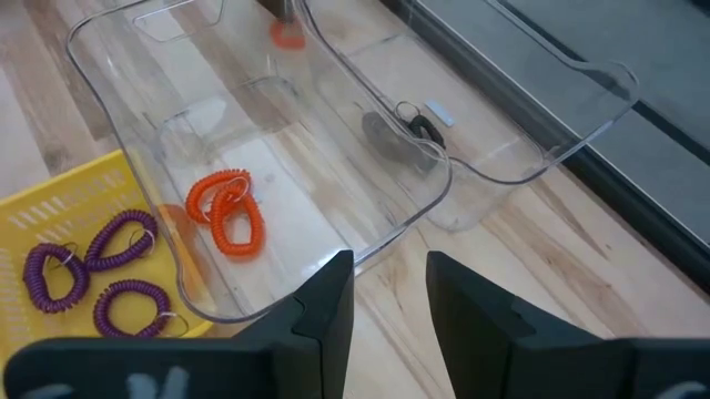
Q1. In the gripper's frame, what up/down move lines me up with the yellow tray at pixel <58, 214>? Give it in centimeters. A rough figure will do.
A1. The up/down offset of the yellow tray at pixel <58, 214> from the tool axis, in the gripper's frame, is 5 centimeters down.

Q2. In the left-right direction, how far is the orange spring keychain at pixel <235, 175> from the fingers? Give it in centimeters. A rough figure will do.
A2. Close to 12 centimeters to the left.

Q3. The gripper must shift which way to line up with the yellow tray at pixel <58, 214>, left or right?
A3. Easy: left.

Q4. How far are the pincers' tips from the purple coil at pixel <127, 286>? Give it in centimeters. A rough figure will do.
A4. About 25 centimeters from the purple coil at pixel <127, 286>.

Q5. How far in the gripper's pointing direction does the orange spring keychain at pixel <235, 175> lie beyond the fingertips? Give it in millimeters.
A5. 208 millimeters.

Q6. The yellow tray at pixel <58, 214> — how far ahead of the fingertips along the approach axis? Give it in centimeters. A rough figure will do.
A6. About 15 centimeters, forward only.

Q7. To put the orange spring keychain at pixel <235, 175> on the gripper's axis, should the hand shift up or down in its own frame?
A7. In gripper coordinates, pointing straight at the orange spring keychain at pixel <235, 175> requires the gripper to move down.

